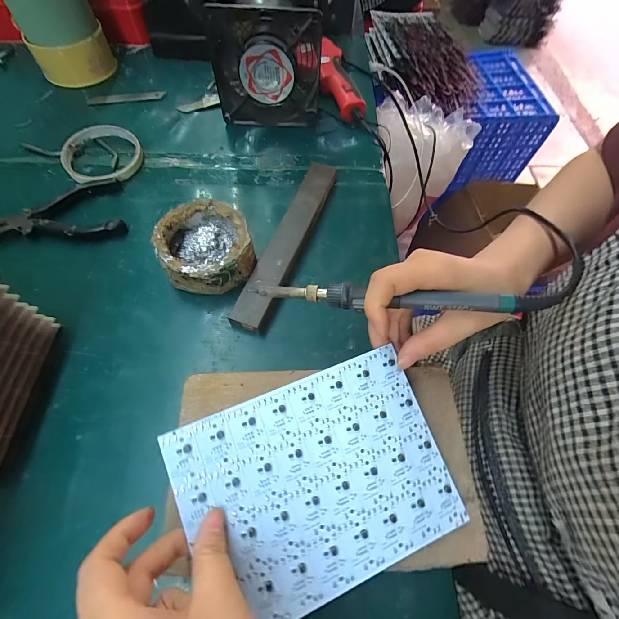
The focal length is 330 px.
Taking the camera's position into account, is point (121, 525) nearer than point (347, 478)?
Yes

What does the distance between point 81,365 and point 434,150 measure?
72.7cm

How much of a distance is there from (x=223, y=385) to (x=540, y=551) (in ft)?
0.865

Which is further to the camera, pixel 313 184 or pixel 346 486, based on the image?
pixel 313 184

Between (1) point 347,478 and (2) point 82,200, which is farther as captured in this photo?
(2) point 82,200

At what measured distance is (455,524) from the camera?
21.4cm

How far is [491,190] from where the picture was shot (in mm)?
1035

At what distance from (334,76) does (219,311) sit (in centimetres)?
35.1

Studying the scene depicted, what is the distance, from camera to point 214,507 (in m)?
0.199

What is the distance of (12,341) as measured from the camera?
244 mm

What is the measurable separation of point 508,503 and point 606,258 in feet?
0.630

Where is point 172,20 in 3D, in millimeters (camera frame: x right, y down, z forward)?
(-185, -392, 441)

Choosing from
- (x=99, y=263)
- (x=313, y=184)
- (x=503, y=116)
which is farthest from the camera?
(x=503, y=116)

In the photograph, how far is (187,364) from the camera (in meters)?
0.278

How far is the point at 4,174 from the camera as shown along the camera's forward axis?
363 mm

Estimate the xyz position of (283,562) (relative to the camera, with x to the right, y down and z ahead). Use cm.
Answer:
(-1.6, 15.3, 19.7)

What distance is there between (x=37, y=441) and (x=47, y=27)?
47.5 cm

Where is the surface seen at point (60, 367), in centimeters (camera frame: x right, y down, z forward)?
(-20.8, 4.8, 27.2)

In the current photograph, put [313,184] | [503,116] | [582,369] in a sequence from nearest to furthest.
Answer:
[582,369]
[313,184]
[503,116]

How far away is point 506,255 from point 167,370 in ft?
0.948

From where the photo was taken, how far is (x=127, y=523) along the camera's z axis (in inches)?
6.97

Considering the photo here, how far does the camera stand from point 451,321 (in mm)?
223

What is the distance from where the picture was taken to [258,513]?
0.665 feet
